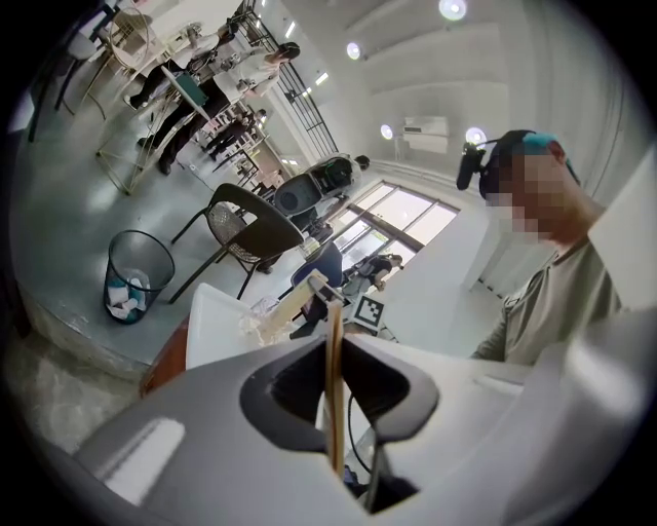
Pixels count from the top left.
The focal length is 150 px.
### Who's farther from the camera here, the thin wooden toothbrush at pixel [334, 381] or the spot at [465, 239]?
spot at [465, 239]

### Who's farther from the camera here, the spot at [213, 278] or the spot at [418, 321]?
spot at [418, 321]

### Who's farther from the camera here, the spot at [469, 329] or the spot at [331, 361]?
spot at [469, 329]

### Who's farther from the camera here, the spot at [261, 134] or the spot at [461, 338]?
spot at [261, 134]

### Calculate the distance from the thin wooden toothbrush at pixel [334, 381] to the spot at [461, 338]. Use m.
3.06

